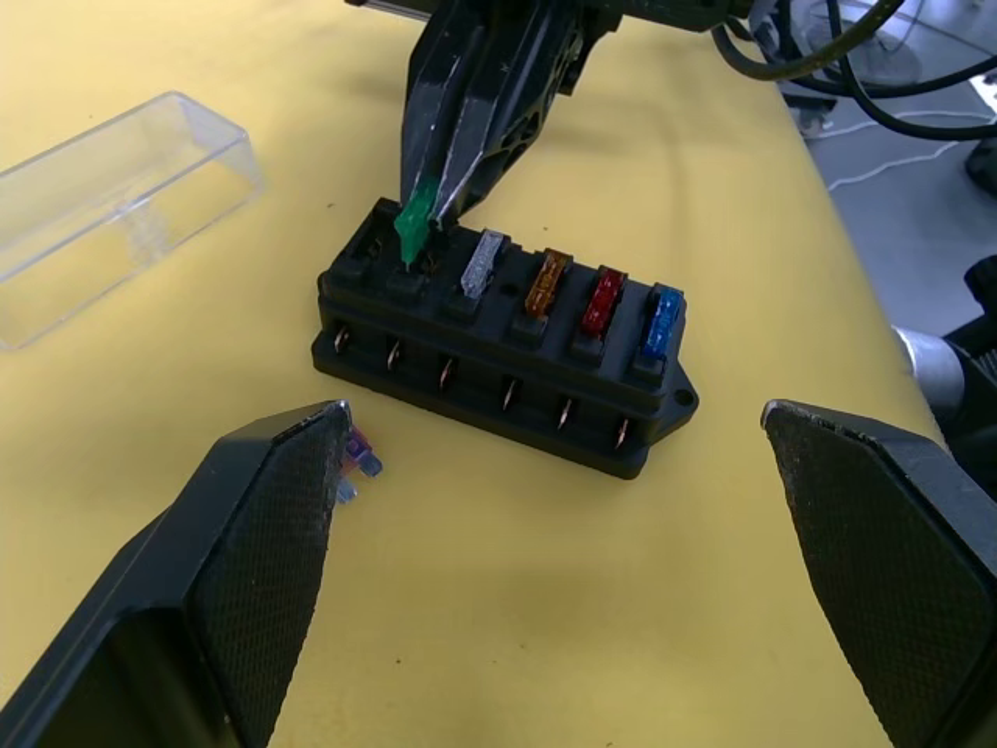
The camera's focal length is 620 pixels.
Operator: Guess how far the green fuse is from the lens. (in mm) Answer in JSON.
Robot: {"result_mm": 151}
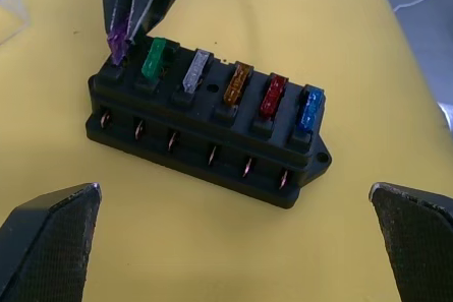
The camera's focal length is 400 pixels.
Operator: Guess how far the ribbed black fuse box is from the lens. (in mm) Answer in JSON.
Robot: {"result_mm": 158}
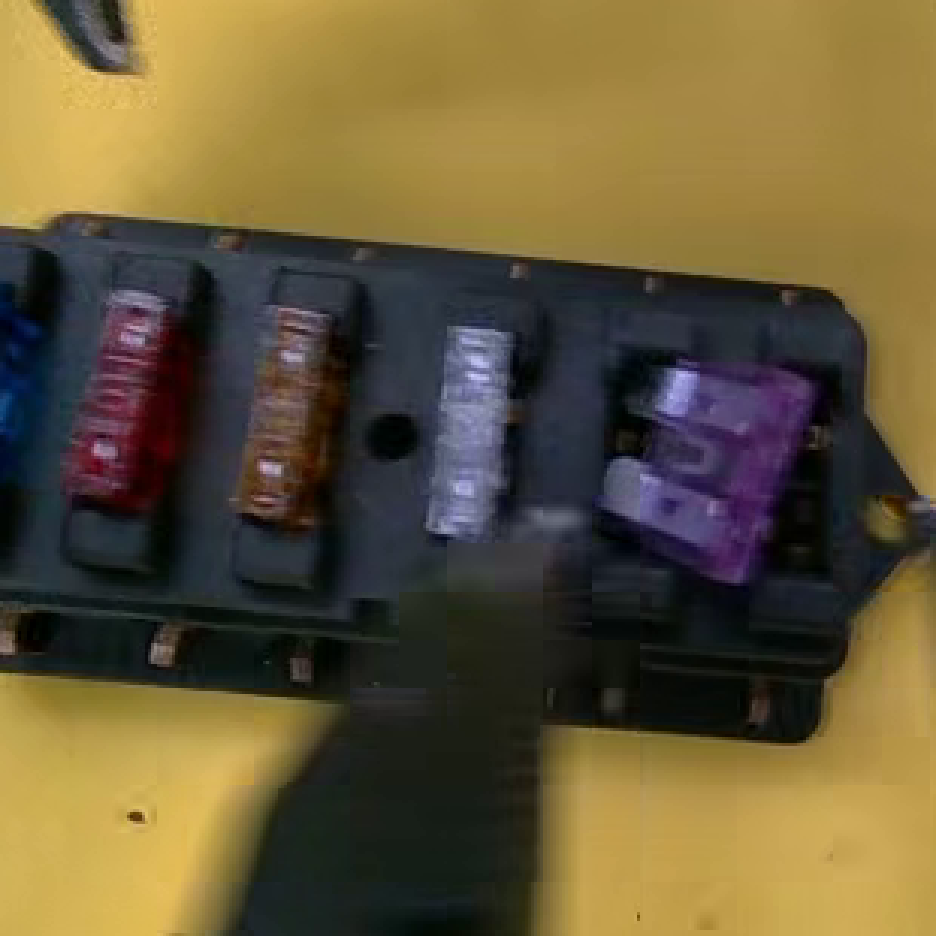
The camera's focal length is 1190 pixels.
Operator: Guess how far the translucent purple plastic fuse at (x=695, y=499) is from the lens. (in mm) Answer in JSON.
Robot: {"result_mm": 107}
